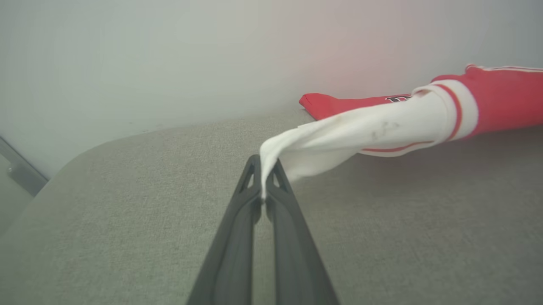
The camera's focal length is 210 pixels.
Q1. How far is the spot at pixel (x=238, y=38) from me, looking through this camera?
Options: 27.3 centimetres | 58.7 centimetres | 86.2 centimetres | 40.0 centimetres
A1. 40.0 centimetres

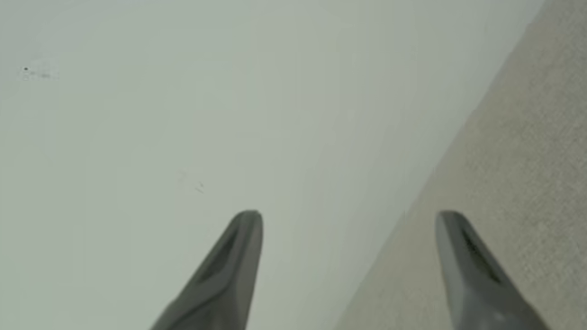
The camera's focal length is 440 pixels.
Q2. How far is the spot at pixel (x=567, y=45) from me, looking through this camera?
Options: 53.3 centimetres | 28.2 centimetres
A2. 28.2 centimetres

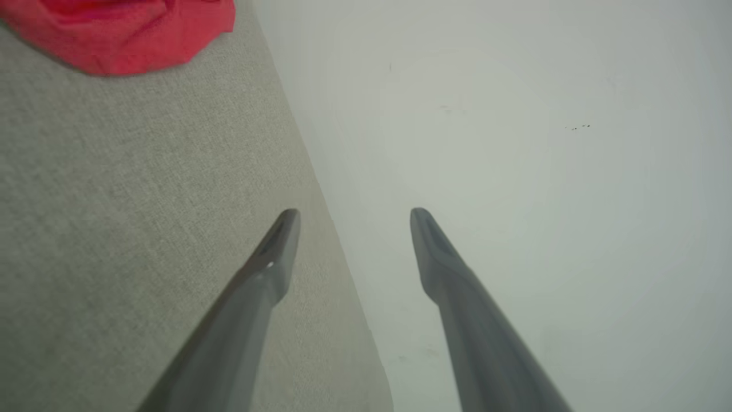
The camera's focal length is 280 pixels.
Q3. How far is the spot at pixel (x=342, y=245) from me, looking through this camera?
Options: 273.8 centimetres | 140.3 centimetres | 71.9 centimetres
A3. 71.9 centimetres

